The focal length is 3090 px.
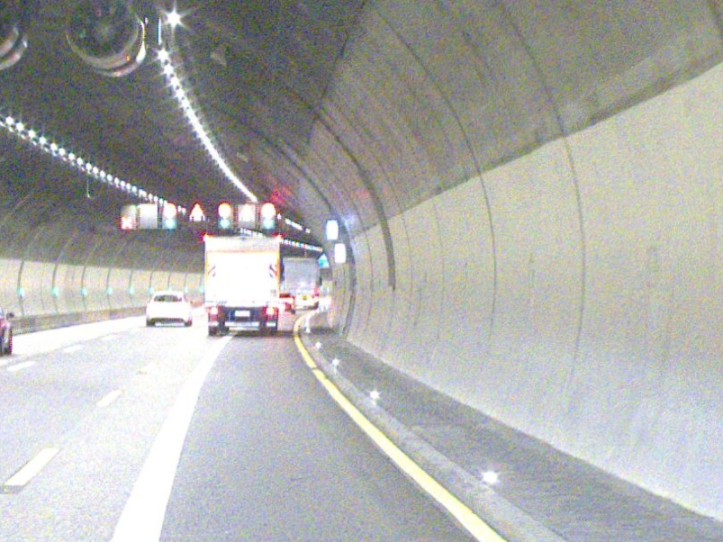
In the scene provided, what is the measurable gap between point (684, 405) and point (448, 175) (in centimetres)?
2658

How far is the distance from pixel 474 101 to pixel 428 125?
982cm

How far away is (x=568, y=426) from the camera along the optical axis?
31.0m

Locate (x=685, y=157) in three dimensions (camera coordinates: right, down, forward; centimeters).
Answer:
(251, -87, 2402)

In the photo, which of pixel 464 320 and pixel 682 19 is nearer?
pixel 682 19

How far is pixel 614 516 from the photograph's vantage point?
20508 mm

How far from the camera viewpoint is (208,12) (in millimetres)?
64509

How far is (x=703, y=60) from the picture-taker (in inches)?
871

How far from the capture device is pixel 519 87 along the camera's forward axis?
34425 millimetres

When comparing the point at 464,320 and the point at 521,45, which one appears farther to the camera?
the point at 464,320

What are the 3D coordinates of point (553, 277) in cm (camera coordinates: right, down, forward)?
(220, 8, 3546)

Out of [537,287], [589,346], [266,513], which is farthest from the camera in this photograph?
[537,287]

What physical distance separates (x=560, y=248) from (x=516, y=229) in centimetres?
548

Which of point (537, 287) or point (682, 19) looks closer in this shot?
point (682, 19)

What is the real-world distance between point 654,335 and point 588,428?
300cm

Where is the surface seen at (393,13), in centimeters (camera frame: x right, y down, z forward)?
(43, -344, 4151)

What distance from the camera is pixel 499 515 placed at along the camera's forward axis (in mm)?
21683

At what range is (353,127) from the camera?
218 ft

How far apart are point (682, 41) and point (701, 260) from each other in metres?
1.99

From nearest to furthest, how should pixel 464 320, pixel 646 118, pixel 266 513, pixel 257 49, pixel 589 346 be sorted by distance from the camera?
pixel 266 513 → pixel 646 118 → pixel 589 346 → pixel 464 320 → pixel 257 49

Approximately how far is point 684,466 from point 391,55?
24.4 metres

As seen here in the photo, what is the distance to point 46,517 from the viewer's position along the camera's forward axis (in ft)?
69.2

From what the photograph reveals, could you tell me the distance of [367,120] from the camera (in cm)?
6299
